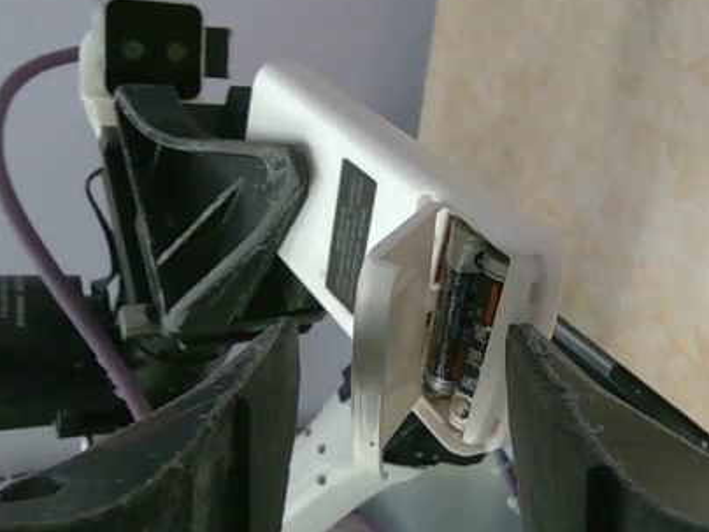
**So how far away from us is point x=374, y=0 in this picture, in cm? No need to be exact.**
70

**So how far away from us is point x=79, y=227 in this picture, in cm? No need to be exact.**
69

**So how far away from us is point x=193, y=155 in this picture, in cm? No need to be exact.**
26

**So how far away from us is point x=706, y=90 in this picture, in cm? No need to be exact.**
40

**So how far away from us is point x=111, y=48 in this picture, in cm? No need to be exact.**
31

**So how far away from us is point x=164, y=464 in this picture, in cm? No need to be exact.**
8

